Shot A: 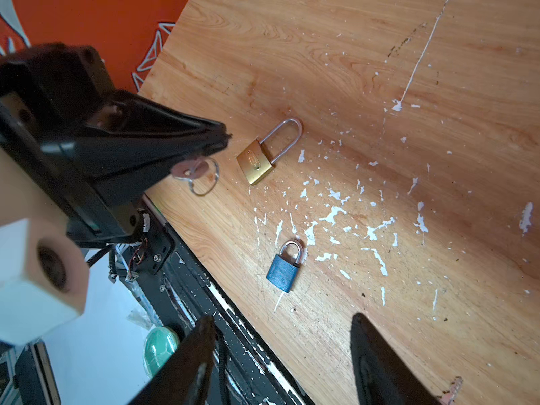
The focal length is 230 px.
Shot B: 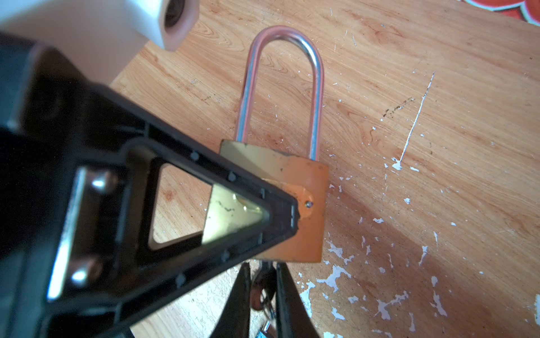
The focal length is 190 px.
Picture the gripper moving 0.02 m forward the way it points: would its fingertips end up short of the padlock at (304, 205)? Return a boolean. False
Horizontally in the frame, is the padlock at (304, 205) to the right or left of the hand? Right.
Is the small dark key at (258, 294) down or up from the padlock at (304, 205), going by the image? Down.
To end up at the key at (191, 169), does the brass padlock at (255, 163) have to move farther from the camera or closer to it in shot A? Closer.
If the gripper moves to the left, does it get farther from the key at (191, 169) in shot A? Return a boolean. False
